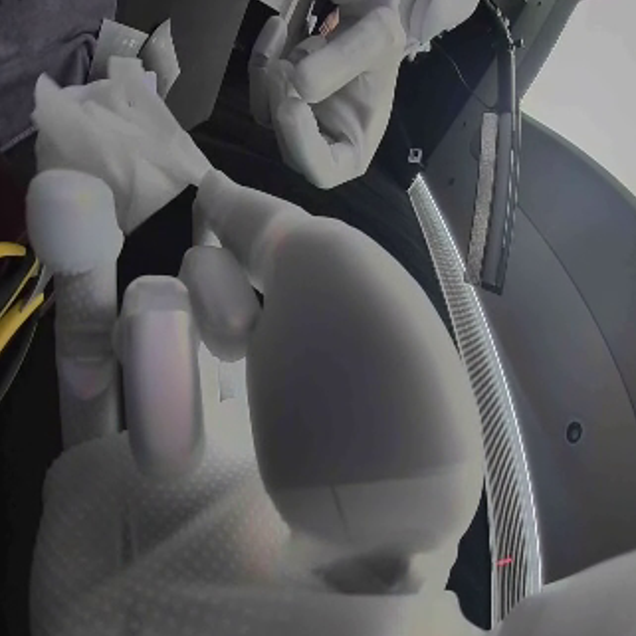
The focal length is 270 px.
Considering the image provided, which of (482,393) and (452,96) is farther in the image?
(452,96)

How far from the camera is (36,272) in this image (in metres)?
0.108

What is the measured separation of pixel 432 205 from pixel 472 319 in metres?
0.897

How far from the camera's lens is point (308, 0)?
1.082 meters

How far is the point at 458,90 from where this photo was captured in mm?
1852

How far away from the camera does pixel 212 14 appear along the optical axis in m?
0.327

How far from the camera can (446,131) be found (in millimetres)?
2025

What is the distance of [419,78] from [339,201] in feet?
4.498

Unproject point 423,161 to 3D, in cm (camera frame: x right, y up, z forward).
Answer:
(98.7, 108.0, 216.5)

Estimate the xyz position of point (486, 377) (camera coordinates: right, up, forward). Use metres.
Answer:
(0.847, -0.253, 1.218)

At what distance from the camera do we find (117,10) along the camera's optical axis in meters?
0.149

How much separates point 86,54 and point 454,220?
2.018 metres

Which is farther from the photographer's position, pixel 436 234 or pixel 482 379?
pixel 436 234

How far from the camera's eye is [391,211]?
1.803m

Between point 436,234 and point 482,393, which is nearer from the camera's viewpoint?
point 482,393

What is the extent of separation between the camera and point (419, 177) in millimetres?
2196

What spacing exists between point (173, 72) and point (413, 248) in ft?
5.351

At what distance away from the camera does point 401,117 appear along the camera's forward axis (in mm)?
2008

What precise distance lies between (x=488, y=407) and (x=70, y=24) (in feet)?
5.172

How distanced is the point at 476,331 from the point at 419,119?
1.555 metres

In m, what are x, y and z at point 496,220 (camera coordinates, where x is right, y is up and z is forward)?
(0.431, 0.165, 0.551)
